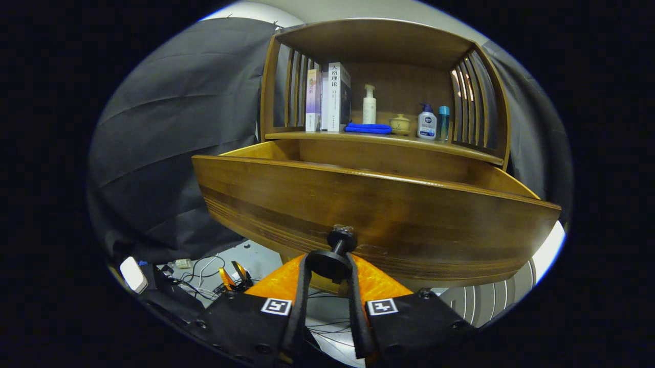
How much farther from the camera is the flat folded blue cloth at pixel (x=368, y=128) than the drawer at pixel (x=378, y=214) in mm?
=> 318 mm
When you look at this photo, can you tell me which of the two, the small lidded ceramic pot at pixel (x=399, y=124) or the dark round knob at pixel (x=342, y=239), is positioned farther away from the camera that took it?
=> The small lidded ceramic pot
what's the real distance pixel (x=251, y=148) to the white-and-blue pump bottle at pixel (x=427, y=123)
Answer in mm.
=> 500 mm
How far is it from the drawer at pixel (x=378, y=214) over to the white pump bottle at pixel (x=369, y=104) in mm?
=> 482 mm
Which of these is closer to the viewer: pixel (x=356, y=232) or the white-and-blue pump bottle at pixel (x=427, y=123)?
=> Pixel (x=356, y=232)
